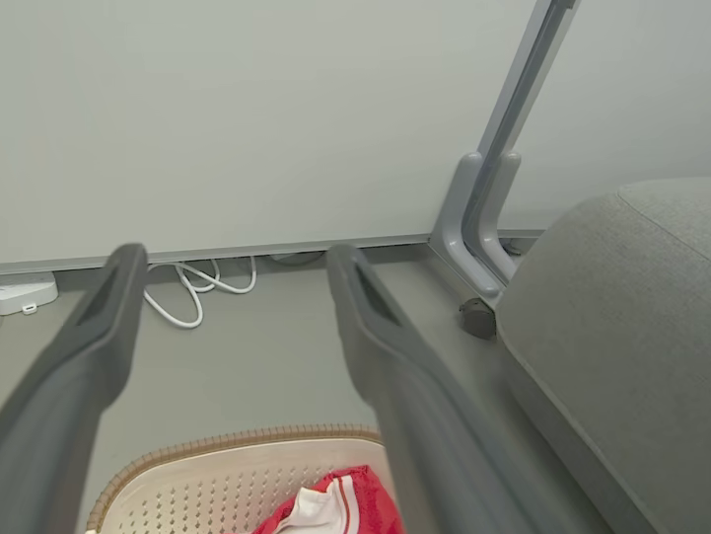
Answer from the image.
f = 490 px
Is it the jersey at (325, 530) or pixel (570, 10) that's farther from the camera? pixel (570, 10)
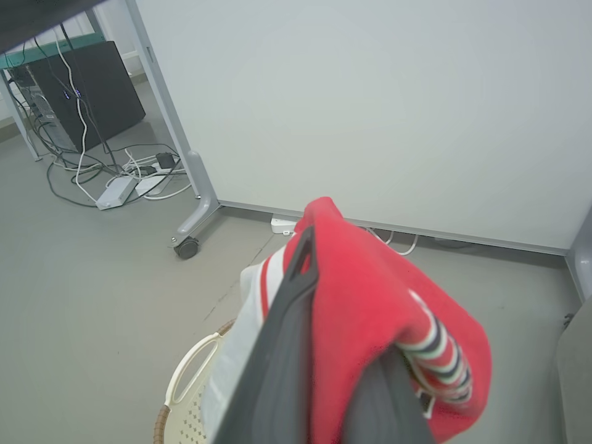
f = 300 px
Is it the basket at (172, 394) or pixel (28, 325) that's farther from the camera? pixel (28, 325)
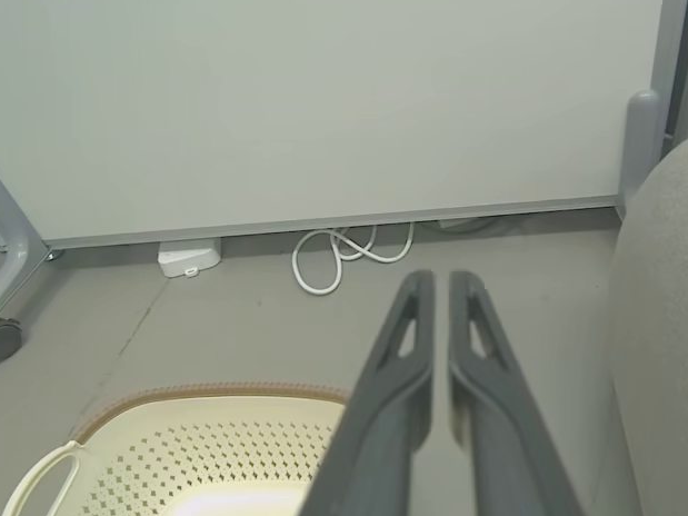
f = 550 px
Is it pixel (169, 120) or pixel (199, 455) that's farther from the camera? pixel (169, 120)
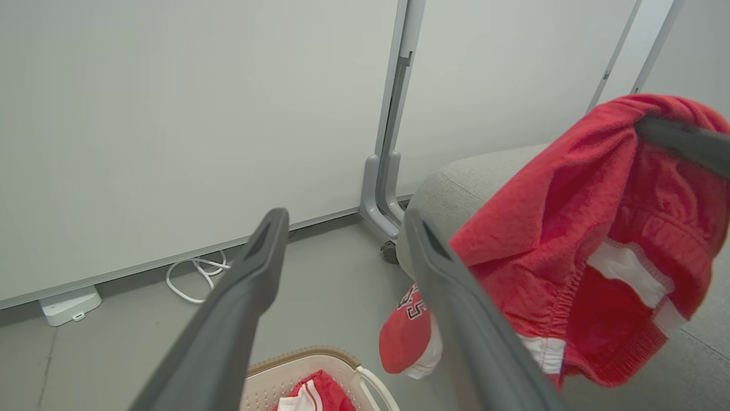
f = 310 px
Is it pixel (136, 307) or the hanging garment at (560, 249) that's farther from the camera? pixel (136, 307)
